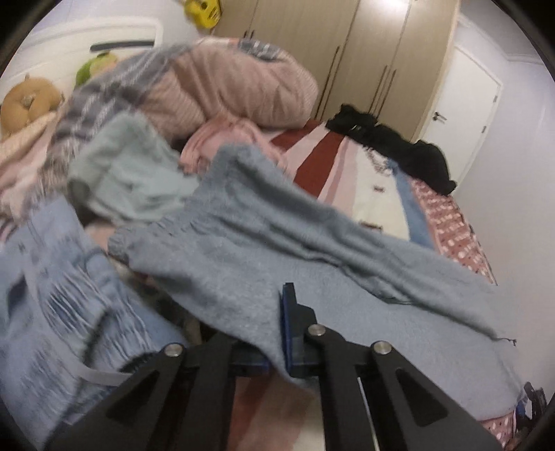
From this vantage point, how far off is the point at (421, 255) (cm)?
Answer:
The depth is 33.4 centimeters.
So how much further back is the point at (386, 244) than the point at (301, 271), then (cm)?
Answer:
6.7 centimeters.
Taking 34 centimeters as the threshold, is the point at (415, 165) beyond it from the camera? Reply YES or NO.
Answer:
YES
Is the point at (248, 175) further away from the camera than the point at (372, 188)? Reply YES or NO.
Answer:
NO
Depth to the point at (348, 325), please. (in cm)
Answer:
It's 21.3 centimeters away.
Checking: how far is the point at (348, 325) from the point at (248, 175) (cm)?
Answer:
Around 23.5 centimeters, point to point.
